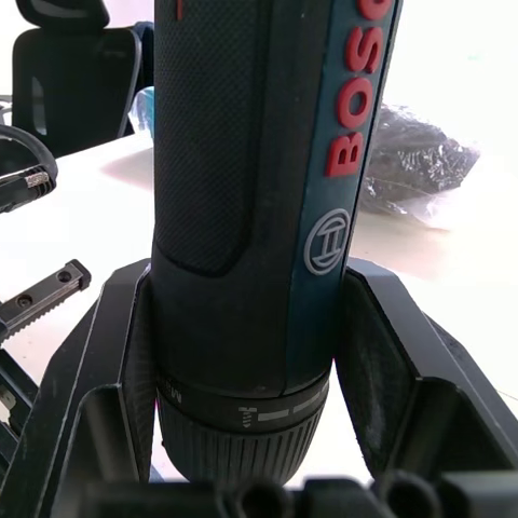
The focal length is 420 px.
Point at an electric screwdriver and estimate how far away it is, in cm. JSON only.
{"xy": [268, 85], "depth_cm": 5.5}
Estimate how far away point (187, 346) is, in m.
0.075
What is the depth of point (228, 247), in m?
0.064
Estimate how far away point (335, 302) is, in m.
0.073
